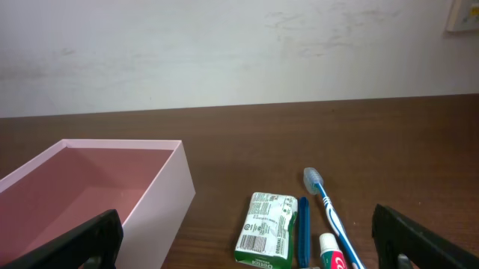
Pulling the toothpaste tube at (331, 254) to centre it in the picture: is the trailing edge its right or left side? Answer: Right.
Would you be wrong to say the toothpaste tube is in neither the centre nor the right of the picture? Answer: Yes.
